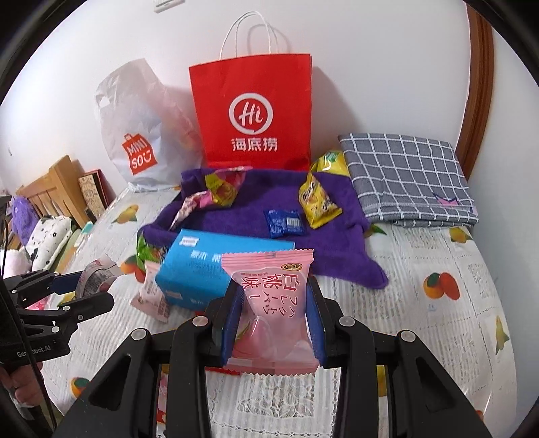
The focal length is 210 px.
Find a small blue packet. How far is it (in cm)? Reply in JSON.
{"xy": [283, 222], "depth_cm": 31.7}
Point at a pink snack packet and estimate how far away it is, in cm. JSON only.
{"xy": [272, 342], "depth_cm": 8.9}
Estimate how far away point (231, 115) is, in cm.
34.9
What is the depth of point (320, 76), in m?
0.363
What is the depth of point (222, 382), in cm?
17.3
